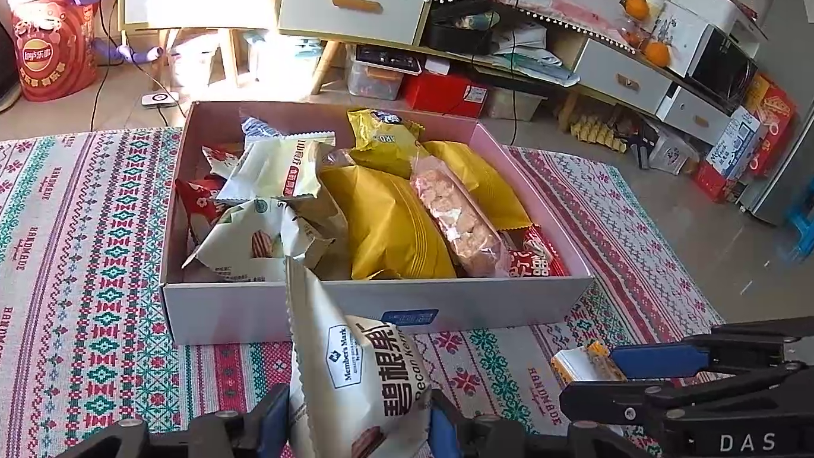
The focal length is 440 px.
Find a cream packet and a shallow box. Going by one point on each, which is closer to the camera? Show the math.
Cream packet: pixel (358, 376), depth ≈ 12.5 cm
Shallow box: pixel (223, 312), depth ≈ 20.3 cm
Comparison: 12.5 < 20.3
Closer: cream packet
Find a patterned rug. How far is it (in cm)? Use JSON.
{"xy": [32, 337], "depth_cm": 19.6}
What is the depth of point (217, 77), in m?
1.074
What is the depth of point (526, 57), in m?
1.094
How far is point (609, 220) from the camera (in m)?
0.404
